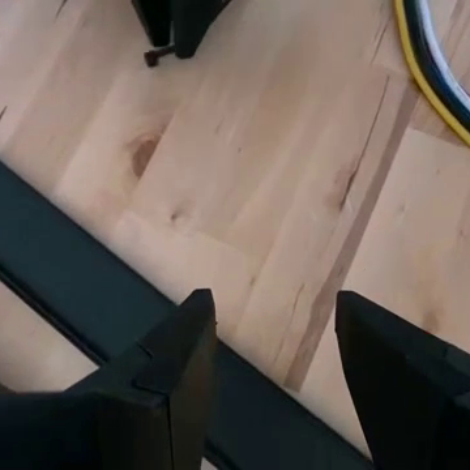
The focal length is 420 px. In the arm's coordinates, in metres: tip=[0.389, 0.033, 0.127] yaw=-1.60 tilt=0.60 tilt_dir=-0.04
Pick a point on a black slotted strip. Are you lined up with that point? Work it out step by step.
Black slotted strip: at (16, 248)
Spot straight below the gripper: (260, 332)
Gap right in the picture: about -0.140 m
Gap up in the picture: about 0.048 m
Picture right, in the arm's axes = (cos(yaw), sin(yaw)) = (cos(-1.60), sin(-1.60)) = (-0.029, -1.000)
Picture up, in the arm's axes = (-sin(yaw), cos(yaw)) = (1.000, -0.029)
Move = gap right * picture right + gap up * picture up = -0.140 * (-0.029, -1.000) + 0.048 * (1.000, -0.029) = (0.052, 0.139) m
Goal = tip + move = (0.389, 0.033) + (0.052, 0.139) = (0.441, 0.172) m
Length of the move = sqrt(0.052^2 + 0.139^2) = 0.148 m
Lined up (within 0.02 m)? 0.148 >= 0.02, so no
